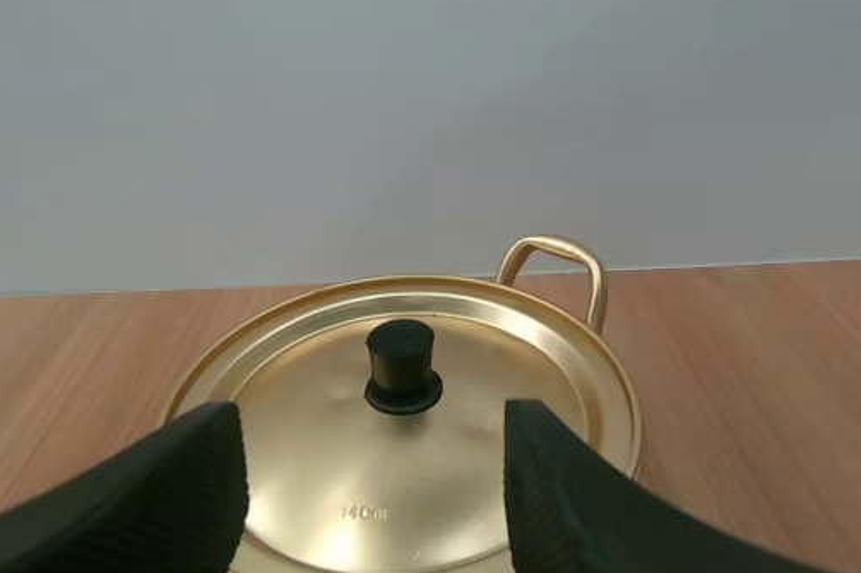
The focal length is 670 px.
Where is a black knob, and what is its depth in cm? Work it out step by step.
Position in the image: (404, 385)
Edges: (403, 320), (403, 414)
Apparent span = 414 − 320 = 94 px
Actual span ≈ 3.2 cm
Distance from the camera = focal length × actual span / apparent span = 670 × 3.2 / 94 = 22.8 cm
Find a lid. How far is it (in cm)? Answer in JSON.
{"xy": [370, 389], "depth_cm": 23.0}
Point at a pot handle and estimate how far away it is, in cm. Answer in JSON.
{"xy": [557, 245], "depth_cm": 28.8}
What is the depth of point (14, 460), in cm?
31.2
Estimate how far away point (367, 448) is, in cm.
21.4
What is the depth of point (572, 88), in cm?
38.9
